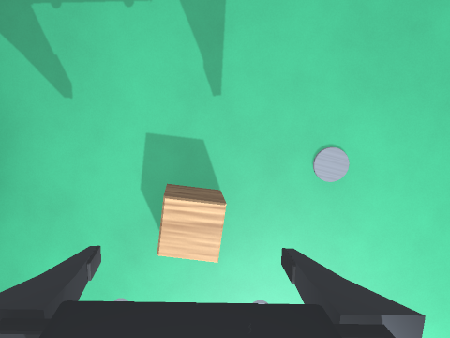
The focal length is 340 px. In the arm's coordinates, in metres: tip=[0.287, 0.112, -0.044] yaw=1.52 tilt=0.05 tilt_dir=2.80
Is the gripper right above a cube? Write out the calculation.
Cube: pixel (191, 222)
Spot straight below the gripper: (189, 225)
Error right in the picture ≈ 0.001 m
Error up in the picture ≈ 0.001 m
Picture right, in the arm's axes = (cos(yaw), sin(yaw)) = (cos(1.52), sin(1.52)) = (0.051, 0.999)
Picture up, in the arm's axes = (-sin(yaw), cos(yaw)) = (-0.999, 0.051)
Move = error right × picture right + error up × picture up = 0.001 × (0.051, 0.999) + 0.001 × (-0.999, 0.051) = (-0.001, 0.001) m
New position = tip + move = (0.287, 0.112) + (-0.001, 0.001) = (0.286, 0.113) m
Distance to move = √((-0.001)² + 0.001²) = 0.001 m
Lined up (within 0.02 m)? 0.001 < 0.02, so yes
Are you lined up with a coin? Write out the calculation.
Coin: pixel (331, 164)
Spot straight below the gripper: (189, 225)
Error right in the picture ≈ 0.085 m
Error up in the picture ≈ 0.027 m
Picture right, in the arm's axes = (cos(yaw), sin(yaw)) = (cos(1.52), sin(1.52)) = (0.051, 0.999)
Picture up, in the arm's axes = (-sin(yaw), cos(yaw)) = (-0.999, 0.051)
Move = error right × picture right + error up × picture up = 0.085 × (0.051, 0.999) + 0.027 × (-0.999, 0.051) = (-0.023, 0.086) m
New position = tip + move = (0.287, 0.112) + (-0.023, 0.086) = (0.264, 0.198) m
Distance to move = √((-0.023)² + 0.086²) = 0.089 m
Lined up (within 0.02 m)? 0.089 ≥ 0.02, so no
